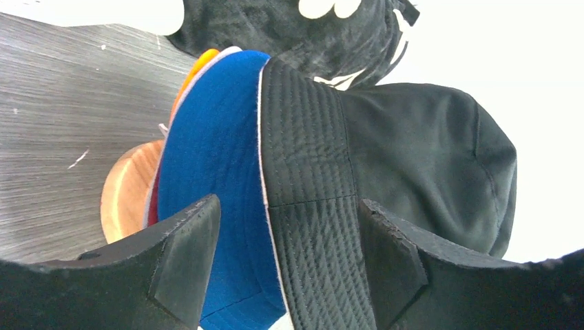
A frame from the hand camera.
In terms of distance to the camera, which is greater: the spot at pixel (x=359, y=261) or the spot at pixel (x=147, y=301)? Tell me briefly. The spot at pixel (x=359, y=261) is the more distant one.
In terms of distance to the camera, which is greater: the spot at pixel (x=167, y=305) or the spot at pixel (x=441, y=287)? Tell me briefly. The spot at pixel (x=167, y=305) is the more distant one.
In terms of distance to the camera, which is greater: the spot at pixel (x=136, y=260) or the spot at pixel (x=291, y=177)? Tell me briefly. The spot at pixel (x=291, y=177) is the more distant one.
